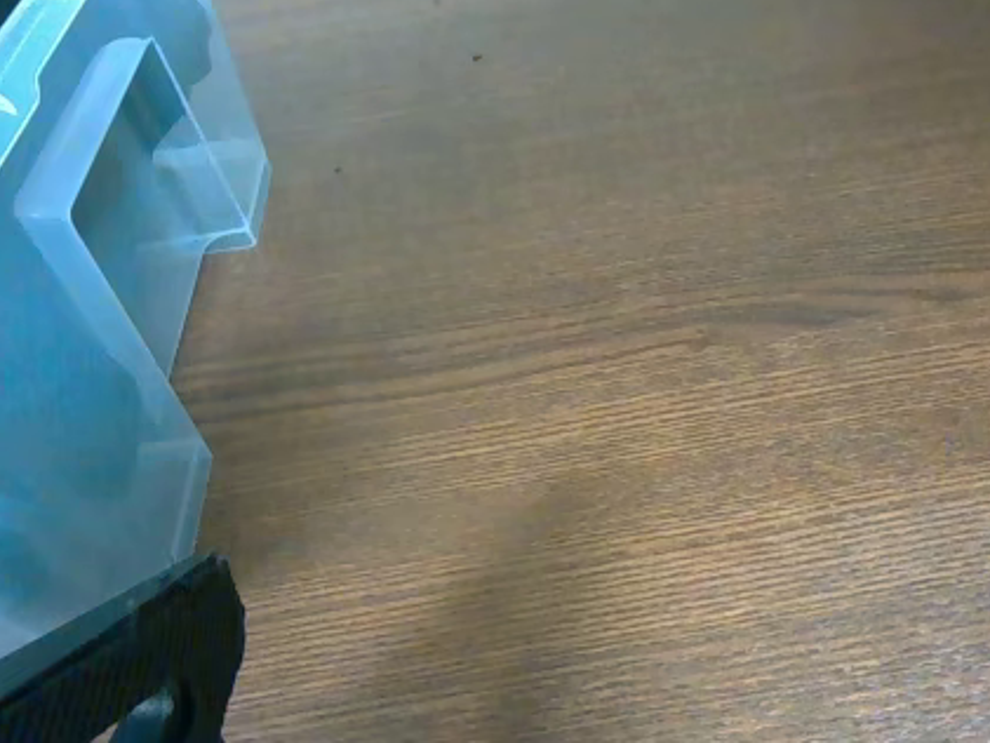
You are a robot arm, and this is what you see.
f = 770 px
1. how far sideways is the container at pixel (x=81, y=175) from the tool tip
Left 14 centimeters
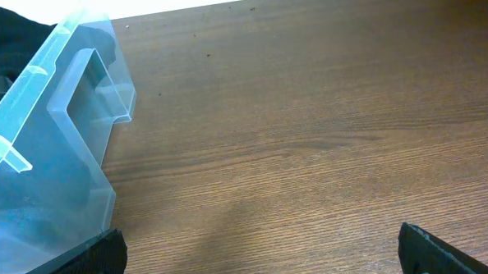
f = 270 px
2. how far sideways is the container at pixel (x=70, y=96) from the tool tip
Left 14 centimeters
